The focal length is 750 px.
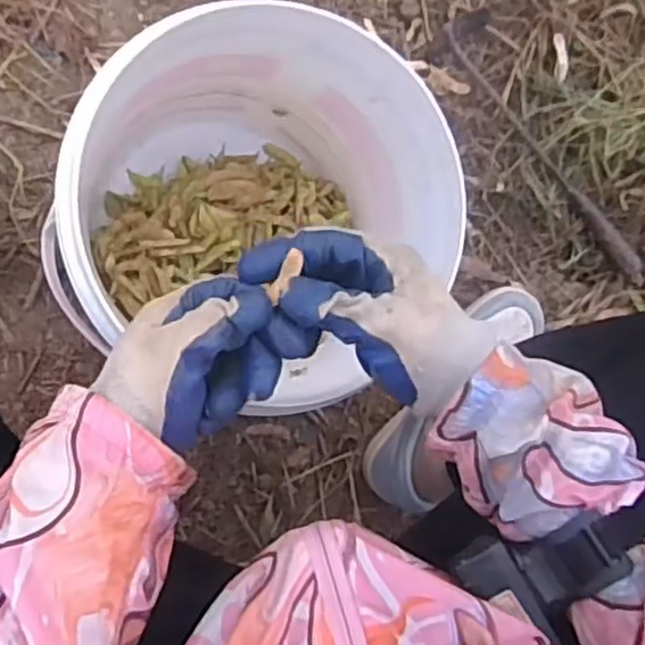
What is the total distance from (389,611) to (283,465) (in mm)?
334

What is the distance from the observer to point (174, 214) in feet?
2.112

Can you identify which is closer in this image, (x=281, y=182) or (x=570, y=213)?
(x=281, y=182)

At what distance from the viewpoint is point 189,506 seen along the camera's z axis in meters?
0.693

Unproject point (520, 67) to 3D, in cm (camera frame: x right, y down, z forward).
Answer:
(20.1, -25.8, 76.1)

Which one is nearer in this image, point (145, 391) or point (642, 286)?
point (145, 391)

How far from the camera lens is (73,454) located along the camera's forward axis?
0.359 m

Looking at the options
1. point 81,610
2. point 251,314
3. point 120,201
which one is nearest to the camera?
point 81,610

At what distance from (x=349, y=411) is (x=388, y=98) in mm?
323

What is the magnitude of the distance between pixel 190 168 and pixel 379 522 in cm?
38.9

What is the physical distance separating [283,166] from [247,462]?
0.283 metres

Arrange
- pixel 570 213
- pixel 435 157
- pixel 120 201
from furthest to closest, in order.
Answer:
pixel 570 213 → pixel 120 201 → pixel 435 157

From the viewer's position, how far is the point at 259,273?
0.400 meters

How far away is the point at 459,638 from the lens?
383mm

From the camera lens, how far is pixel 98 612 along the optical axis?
1.132 ft

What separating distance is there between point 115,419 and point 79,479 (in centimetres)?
3.2

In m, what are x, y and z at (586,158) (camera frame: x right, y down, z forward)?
(0.266, -0.165, 0.757)

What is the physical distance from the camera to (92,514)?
0.350m

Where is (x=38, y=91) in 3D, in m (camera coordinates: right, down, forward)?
(-0.263, -0.214, 0.699)

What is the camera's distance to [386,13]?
2.525 ft

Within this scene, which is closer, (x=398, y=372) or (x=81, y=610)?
(x=81, y=610)

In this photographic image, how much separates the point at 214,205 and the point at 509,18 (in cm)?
35.8

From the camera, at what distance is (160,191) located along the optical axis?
0.659 metres
